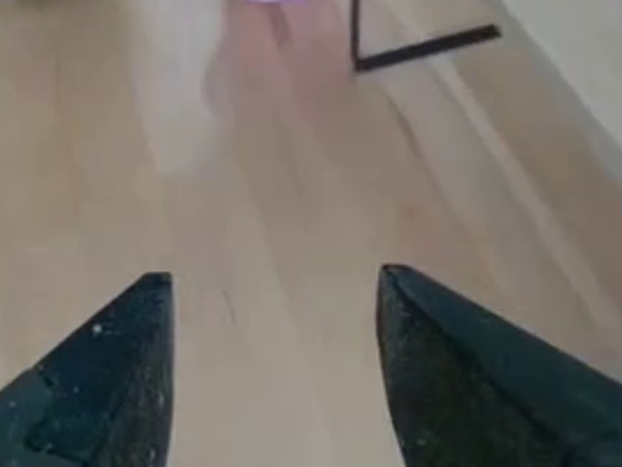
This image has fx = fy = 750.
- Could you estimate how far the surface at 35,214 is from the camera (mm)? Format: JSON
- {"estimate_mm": 406}
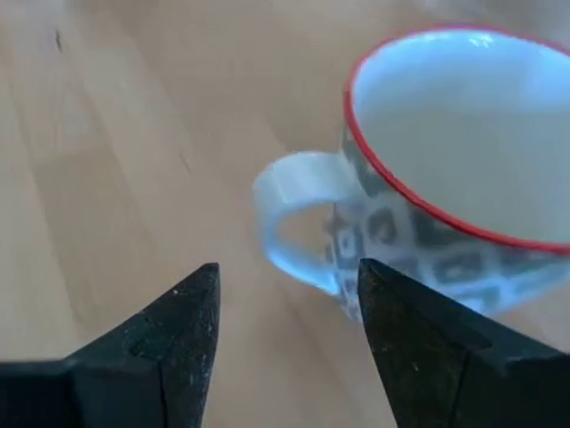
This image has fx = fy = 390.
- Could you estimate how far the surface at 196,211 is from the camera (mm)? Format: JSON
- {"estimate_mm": 213}
